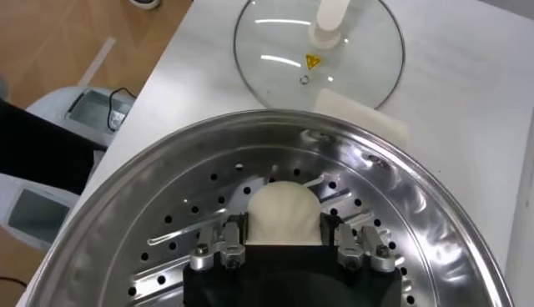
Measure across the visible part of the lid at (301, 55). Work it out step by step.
Physical span ≈ 28.1 cm
Endpoints: (234, 55), (404, 55)
Span in pixels = 404 - 234 = 170 px
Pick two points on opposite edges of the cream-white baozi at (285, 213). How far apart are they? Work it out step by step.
Physical span ≈ 6.2 cm
Endpoints: (248, 213), (319, 213)
Span in pixels = 319 - 248 = 71 px
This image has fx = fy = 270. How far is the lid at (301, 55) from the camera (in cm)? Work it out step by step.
Depth = focal length · physical span / span in pixels = 270 · 28.1 / 170 = 44.6 cm
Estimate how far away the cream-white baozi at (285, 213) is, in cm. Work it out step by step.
Depth = focal length · physical span / span in pixels = 270 · 6.2 / 71 = 23.6 cm
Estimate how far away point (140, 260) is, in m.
0.231
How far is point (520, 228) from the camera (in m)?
0.401
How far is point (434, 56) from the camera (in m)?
0.461
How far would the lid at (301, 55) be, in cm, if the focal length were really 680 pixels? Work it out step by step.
Depth = focal length · physical span / span in pixels = 680 · 28.1 / 170 = 112.4 cm
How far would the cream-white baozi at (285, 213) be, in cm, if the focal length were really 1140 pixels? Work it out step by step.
Depth = focal length · physical span / span in pixels = 1140 · 6.2 / 71 = 99.5 cm
